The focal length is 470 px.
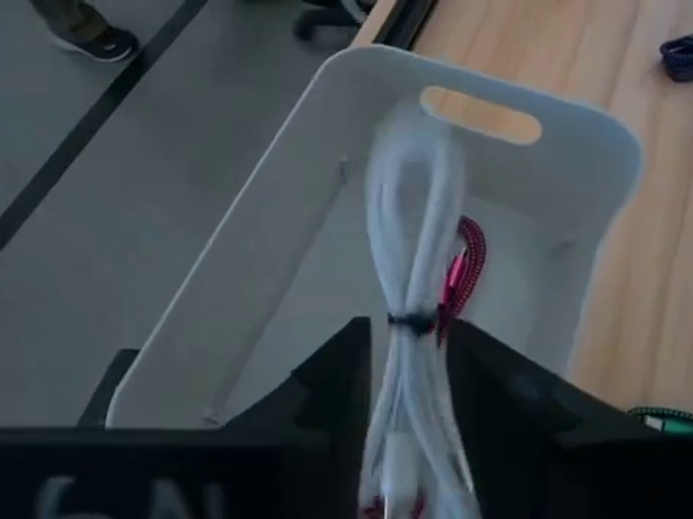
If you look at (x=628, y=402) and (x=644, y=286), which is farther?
(x=644, y=286)

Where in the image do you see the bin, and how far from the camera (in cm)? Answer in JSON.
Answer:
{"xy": [545, 216], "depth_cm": 24.8}

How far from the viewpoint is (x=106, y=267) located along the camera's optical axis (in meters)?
1.22

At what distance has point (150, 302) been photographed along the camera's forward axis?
3.824 feet

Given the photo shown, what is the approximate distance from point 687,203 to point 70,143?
60.71 inches

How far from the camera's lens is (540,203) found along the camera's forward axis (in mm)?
243

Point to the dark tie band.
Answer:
[410,327]

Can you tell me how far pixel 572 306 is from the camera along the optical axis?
195 mm

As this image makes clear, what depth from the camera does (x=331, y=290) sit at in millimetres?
244

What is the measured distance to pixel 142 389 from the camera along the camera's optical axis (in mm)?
154

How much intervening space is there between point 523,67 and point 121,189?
1.25 metres

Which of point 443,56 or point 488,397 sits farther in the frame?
point 443,56

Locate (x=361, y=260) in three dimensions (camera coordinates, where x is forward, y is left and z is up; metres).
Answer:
(0.249, -0.008, 0.000)

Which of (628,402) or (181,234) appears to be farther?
(181,234)

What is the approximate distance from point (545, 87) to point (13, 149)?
157.2 centimetres

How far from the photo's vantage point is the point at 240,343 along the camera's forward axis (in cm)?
21.7

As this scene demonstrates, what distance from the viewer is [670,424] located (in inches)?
7.84

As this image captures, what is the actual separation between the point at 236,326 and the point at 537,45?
0.27 metres

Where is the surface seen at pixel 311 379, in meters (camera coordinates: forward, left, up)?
(0.074, 0.005, -0.019)
